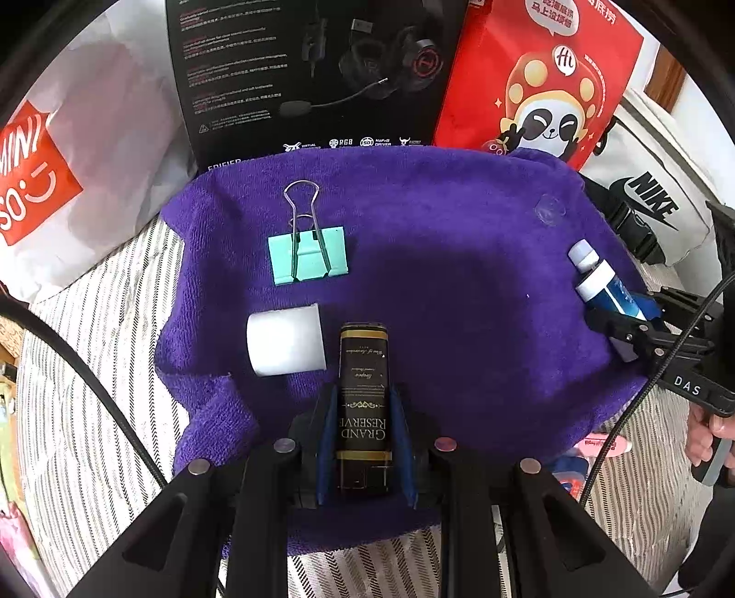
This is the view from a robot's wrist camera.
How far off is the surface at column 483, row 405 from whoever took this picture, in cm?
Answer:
13.1 cm
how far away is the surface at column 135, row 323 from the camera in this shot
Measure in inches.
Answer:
5.4 in
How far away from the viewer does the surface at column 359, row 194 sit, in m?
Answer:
0.183 m
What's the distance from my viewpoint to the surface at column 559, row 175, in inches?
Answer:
7.9 in
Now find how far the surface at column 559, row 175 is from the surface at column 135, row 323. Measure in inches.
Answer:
14.7 in
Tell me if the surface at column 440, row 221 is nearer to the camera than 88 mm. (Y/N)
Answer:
N
